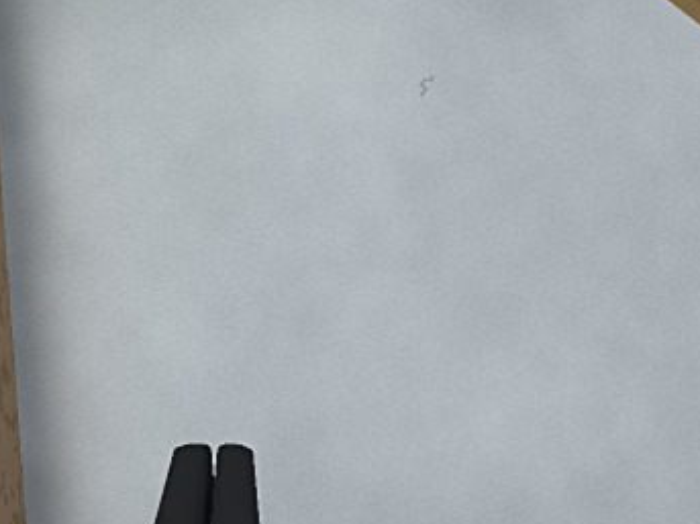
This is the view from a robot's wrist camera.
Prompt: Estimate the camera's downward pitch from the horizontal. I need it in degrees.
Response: 75°

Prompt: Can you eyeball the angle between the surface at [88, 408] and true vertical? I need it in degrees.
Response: 90°

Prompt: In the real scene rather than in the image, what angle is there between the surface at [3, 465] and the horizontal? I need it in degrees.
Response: 90°

